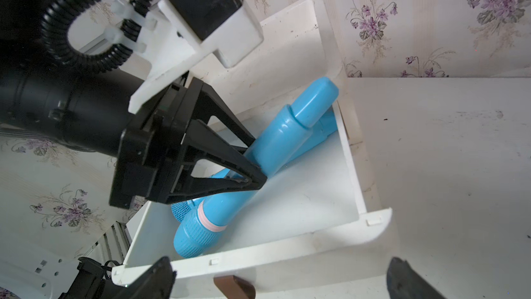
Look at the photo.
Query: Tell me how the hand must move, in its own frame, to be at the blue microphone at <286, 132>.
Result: 0.3in to the right; 0.9in up; 3.5in forward
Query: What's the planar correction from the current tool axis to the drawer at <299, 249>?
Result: 0.6in to the right; 1.4in down
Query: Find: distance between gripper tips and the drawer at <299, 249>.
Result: 2.1in
